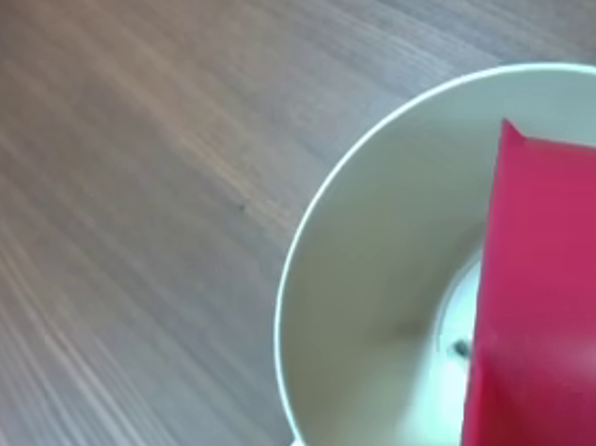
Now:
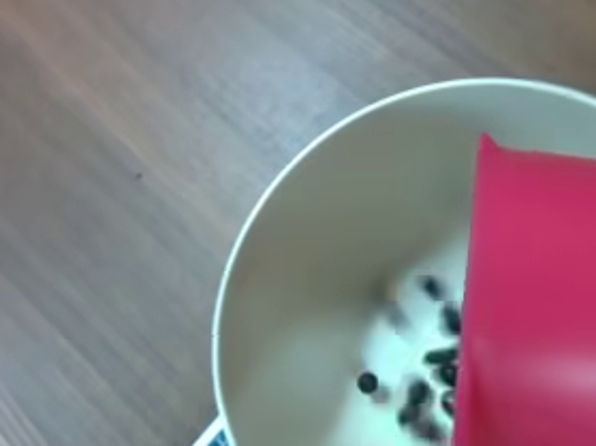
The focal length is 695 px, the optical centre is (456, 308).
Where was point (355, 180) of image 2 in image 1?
[398, 180]
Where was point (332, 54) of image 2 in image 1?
[397, 75]
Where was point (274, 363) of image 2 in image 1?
[339, 355]
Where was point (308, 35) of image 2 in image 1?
[375, 62]
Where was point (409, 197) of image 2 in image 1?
[455, 192]
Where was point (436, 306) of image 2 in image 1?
hidden
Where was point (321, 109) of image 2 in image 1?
hidden
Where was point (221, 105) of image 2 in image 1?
[305, 137]
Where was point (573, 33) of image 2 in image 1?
out of view
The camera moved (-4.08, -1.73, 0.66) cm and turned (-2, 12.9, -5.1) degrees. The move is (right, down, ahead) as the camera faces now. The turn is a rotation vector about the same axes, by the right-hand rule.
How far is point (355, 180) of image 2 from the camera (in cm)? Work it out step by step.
Match in image 1: (398, 180)
Lens distortion: small
Corrected for the turn = (398, 180) rotated by (2, -12.9, 5.1) degrees = (247, 136)
Parallax in x = 247 - 355 = -108 px
Pixels from centre = 247 - 456 = -209 px
Depth = (focal length * move right - pixels from centre * move ahead) / parallax = (695 * (-4.08) - (-209) * 0.66) / (-108) = (-2835.6 - (-137.94)) / (-108) = -2697.66 / (-108) = 25.0 cm
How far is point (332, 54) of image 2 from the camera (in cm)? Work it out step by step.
Match in image 1: (397, 75)
Lens distortion: small
Corrected for the turn = (397, 75) rotated by (2, -12.9, 5.1) degrees = (256, 25)
Parallax in x = 256 - 332 = -76 px
Pixels from centre = 256 - 456 = -200 px
Depth = (focal length * move right - pixels from centre * move ahead) / parallax = (695 * (-4.08) - (-200) * 0.66) / (-76) = (-2835.6 - (-132)) / (-76) = -2703.6 / (-76) = 35.6 cm
